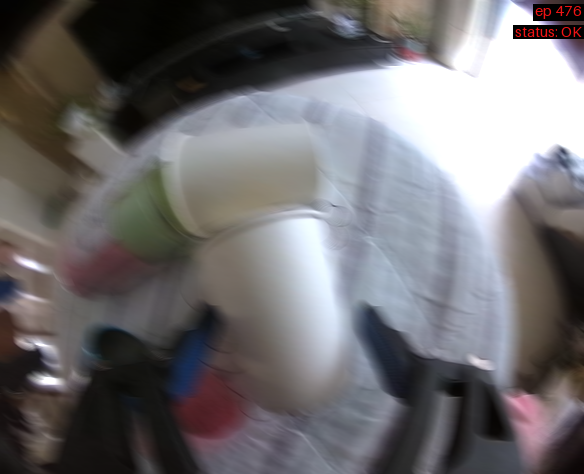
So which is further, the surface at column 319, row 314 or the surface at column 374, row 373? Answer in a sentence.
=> Comparing the surface at column 374, row 373 and the surface at column 319, row 314, the more distant object is the surface at column 374, row 373.
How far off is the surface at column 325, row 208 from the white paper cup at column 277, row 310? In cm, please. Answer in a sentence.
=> Between the white paper cup at column 277, row 310 and the surface at column 325, row 208, the distance is 9.5 centimeters.
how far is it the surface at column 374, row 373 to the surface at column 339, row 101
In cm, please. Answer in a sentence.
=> The surface at column 339, row 101 lies at a distance from the surface at column 374, row 373 of about 143.1 centimeters.
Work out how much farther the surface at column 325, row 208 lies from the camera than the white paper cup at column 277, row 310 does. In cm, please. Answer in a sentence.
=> From the camera, the surface at column 325, row 208 is more distant than the white paper cup at column 277, row 310 by 7.1 centimeters.
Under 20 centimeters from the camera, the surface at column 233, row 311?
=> yes
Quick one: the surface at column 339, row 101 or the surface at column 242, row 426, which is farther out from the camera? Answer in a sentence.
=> In this photo, of the surface at column 242, row 426 and the surface at column 339, row 101, the more distant one is the surface at column 339, row 101.
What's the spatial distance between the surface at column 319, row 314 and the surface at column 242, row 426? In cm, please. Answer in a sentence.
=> A straight line from the surface at column 319, row 314 to the surface at column 242, row 426 would be 11.9 centimeters long.
